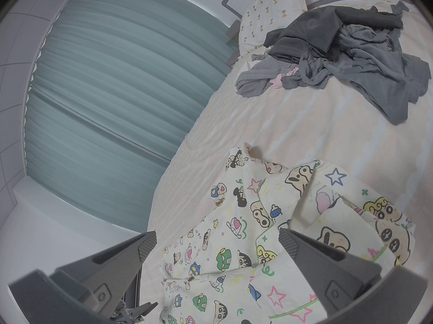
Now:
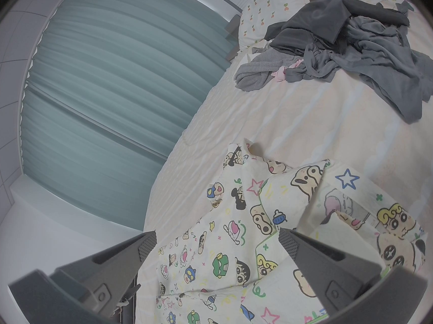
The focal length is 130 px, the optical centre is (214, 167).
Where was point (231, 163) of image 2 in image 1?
[233, 165]
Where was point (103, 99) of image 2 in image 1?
[107, 103]
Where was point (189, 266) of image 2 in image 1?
[194, 263]
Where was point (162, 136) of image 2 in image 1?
[165, 140]
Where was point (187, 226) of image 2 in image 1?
[192, 225]
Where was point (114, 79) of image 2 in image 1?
[118, 84]
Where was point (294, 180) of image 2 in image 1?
[288, 178]
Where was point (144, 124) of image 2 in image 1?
[148, 128]
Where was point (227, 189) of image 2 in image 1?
[229, 189]
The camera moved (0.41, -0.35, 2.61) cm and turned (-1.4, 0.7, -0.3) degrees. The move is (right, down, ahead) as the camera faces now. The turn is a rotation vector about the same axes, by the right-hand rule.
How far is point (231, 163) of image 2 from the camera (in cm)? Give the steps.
Same point in image 1: (233, 165)
Lens distortion: small
With the camera's turn undone = (233, 165) rotated by (1.4, -0.7, 0.3) degrees = (231, 162)
Shift in y = 162 − 163 = -1 px, too small to triangulate
Depth ≈ 25.8 cm
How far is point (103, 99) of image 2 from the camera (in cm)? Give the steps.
Same point in image 1: (107, 103)
Lens distortion: too large to triangulate
Depth ≈ 101.0 cm
